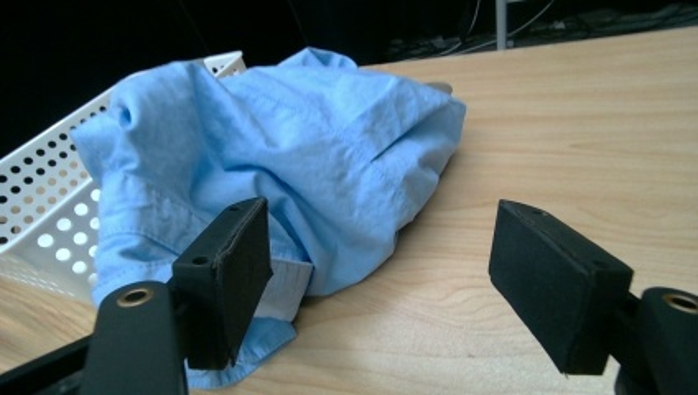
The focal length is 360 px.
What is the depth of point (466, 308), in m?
0.192
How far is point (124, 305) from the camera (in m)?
0.062
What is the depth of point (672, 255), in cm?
18.0
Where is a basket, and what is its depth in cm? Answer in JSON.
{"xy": [50, 190], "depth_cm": 40.3}
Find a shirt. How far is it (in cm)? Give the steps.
Pixel: (272, 157)
Edge pixels: (139, 73), (362, 278)
Apparent span = √((362 - 139)² + (278 - 73)²) = 303 px
Real span ≈ 16.2 cm
Depth = focal length · real span / apparent span = 360 · 16.2 / 303 = 19.2 cm
